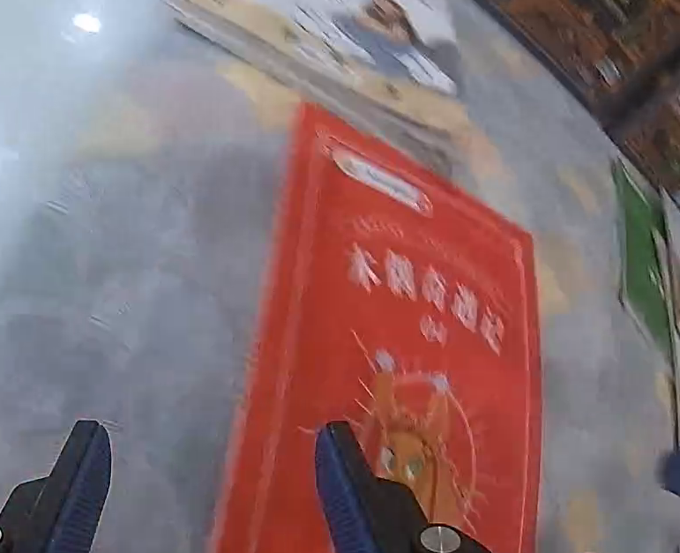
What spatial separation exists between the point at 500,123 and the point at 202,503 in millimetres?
336

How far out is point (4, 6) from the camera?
0.196 meters

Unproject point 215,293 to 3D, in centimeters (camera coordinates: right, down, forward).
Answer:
(-4.6, 0.6, 19.6)

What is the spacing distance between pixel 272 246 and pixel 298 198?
1.14 inches

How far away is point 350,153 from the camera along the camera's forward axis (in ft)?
0.872

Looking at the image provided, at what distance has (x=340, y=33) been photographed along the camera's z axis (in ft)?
0.989

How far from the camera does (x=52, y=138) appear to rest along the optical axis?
7.26 inches

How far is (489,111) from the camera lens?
15.17 inches

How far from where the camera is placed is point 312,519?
183 mm

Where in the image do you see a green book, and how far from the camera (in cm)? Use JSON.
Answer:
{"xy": [645, 264], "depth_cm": 45.2}

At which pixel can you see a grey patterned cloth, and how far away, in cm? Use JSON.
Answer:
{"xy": [129, 272], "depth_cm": 18.1}

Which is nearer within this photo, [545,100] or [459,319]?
[459,319]

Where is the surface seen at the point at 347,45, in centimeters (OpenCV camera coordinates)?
(1.0, -13.5, 30.0)

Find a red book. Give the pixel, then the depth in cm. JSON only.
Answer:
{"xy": [402, 361], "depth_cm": 23.0}

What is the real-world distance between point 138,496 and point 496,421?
17.1 cm

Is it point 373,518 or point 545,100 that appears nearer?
point 373,518

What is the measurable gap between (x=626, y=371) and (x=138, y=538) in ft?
1.147

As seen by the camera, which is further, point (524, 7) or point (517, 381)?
point (524, 7)

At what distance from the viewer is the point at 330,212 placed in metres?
0.241

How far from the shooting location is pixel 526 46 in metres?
0.524
